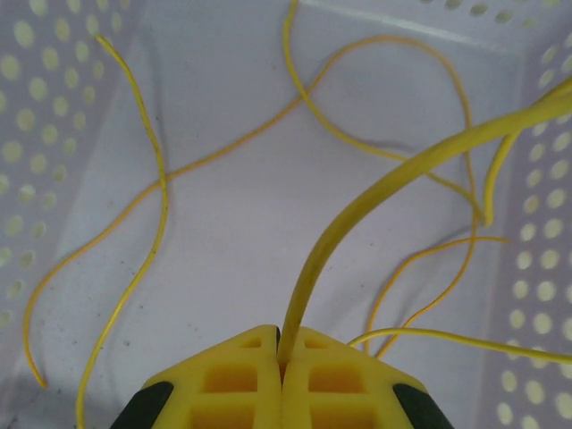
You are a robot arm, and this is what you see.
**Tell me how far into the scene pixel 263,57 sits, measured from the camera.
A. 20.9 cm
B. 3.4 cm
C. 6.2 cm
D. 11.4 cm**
A

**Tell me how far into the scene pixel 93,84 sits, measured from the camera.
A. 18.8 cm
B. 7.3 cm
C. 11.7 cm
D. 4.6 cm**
A

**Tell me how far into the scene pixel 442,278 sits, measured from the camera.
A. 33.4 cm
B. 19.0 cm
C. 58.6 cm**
B

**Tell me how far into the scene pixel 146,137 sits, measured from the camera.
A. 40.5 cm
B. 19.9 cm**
B

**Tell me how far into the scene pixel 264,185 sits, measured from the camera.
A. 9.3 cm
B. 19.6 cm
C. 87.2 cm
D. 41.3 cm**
B

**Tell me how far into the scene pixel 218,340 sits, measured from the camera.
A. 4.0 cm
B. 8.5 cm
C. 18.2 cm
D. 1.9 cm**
C

